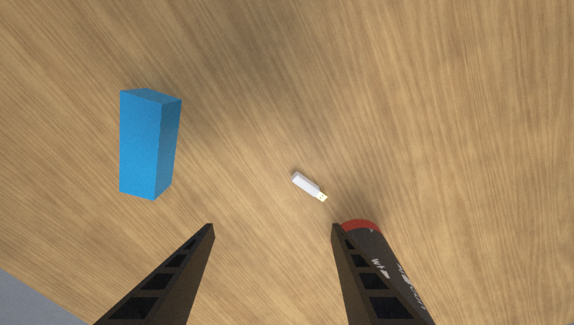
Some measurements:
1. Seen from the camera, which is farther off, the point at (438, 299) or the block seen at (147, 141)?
The point at (438, 299), I'd say.
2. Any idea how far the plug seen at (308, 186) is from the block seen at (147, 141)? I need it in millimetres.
Around 154 millimetres, point to point.
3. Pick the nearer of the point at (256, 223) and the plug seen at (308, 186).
That would be the plug seen at (308, 186).
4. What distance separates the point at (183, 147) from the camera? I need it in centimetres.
It's about 20.9 centimetres away.
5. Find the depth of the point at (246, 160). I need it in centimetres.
Around 21.4 centimetres.
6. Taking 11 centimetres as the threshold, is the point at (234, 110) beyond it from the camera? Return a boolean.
true
